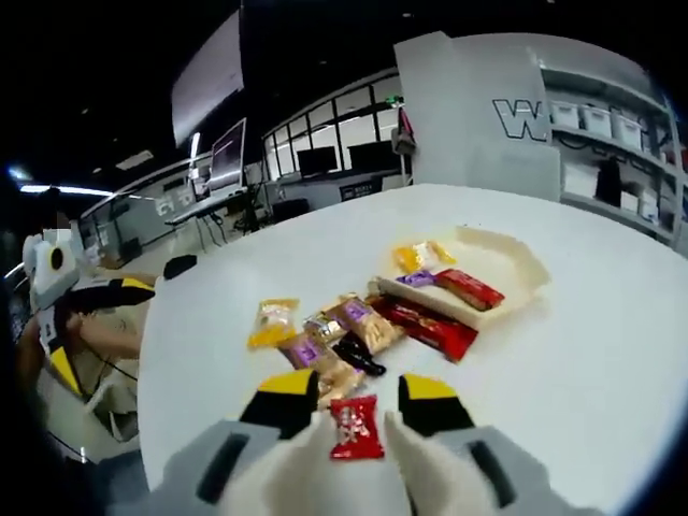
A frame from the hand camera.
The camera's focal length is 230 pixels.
Between the spot at x=364, y=238 and the spot at x=512, y=129, the more distant from the lens is the spot at x=512, y=129.
From where the picture was taken, the spot at x=430, y=267 is about 268 mm away.
The camera is separated from the spot at x=516, y=143 by 1617 mm.
The spot at x=370, y=270 sits 312 mm from the camera.
